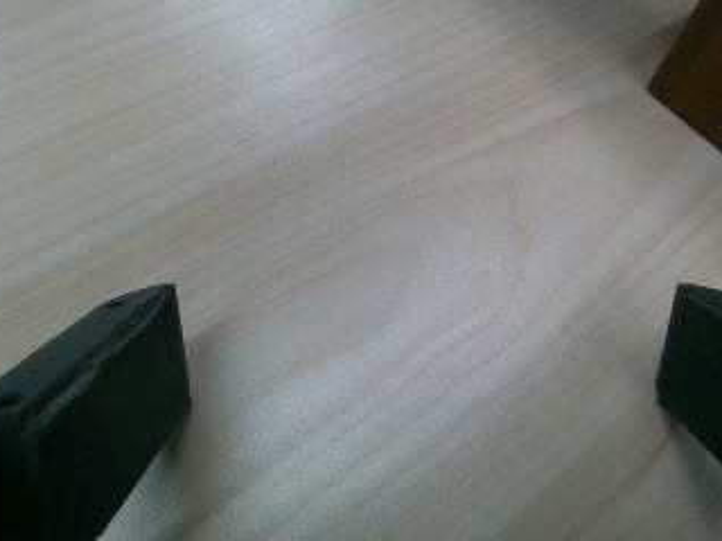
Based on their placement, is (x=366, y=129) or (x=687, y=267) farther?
(x=366, y=129)

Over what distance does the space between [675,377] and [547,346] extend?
25 millimetres

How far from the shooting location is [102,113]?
0.136 metres

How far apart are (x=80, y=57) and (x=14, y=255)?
0.067m

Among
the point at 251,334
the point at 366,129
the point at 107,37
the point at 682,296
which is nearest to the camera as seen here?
the point at 682,296

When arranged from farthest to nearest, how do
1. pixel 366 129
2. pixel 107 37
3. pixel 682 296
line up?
1. pixel 107 37
2. pixel 366 129
3. pixel 682 296

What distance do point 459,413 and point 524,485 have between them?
0.017 m

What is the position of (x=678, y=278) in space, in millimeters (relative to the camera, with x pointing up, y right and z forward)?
(-2, 71, 107)

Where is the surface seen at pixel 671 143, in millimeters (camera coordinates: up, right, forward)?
(33, 81, 125)

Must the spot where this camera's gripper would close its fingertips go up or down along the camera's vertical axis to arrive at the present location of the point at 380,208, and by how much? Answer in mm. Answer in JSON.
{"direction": "up", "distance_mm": 22}

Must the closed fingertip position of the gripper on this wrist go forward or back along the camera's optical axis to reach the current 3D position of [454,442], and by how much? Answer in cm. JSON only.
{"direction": "back", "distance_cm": 2.0}

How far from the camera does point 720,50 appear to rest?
11.0cm

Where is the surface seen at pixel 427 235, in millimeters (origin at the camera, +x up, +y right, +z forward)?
(8, 16, 114)

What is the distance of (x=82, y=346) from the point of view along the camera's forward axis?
6.5 centimetres

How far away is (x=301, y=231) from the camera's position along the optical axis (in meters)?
0.116

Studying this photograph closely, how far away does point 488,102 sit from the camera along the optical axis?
0.436 feet

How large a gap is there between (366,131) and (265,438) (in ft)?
0.262

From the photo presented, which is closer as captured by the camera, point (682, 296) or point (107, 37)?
point (682, 296)

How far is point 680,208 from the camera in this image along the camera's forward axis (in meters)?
0.115

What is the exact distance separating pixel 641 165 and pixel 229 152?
4.15 inches

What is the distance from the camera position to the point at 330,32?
14.8cm

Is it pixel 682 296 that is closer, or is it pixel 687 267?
pixel 682 296

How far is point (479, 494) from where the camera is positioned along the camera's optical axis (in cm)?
8.9

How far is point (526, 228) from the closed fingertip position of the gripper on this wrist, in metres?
0.032

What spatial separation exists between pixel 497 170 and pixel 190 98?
0.086 m

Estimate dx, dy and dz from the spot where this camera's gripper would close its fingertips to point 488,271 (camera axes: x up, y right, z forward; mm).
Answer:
(7, 16, -4)

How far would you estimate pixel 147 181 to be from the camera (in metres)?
0.124
